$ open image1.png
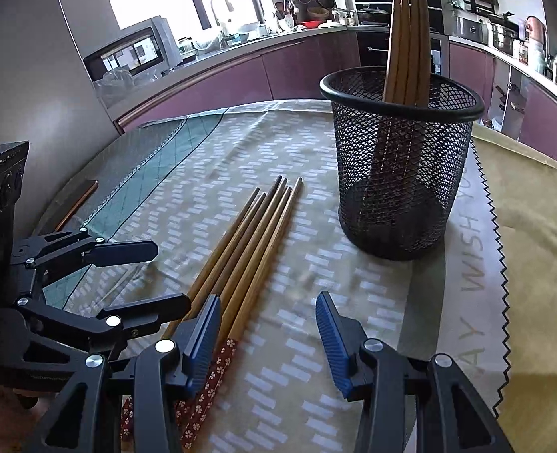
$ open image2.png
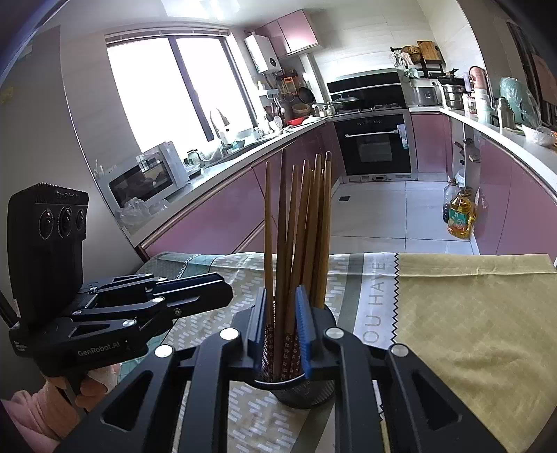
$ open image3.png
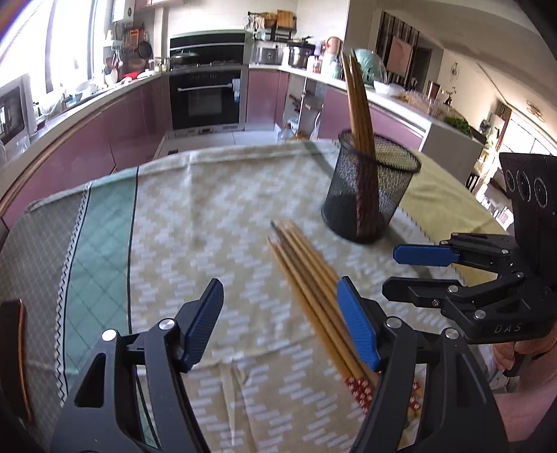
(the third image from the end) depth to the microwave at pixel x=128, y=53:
577 mm.
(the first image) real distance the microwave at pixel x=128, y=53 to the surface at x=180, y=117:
558 mm.
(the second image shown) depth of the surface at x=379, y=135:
1793 mm.
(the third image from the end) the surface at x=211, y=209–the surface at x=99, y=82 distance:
600 mm.
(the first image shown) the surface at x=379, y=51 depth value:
1609 mm.
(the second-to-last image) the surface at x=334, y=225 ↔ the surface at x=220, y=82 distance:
1814 mm.
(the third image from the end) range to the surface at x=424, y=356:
95 mm.
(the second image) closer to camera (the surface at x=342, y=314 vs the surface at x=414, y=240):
The surface at x=342, y=314.
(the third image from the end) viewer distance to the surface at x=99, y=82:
440 mm.
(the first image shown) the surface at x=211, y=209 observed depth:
212 mm.
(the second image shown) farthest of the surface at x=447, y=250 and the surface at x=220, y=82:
The surface at x=220, y=82.
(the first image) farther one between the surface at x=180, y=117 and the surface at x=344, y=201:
The surface at x=180, y=117.
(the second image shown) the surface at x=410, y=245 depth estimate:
1249 mm.
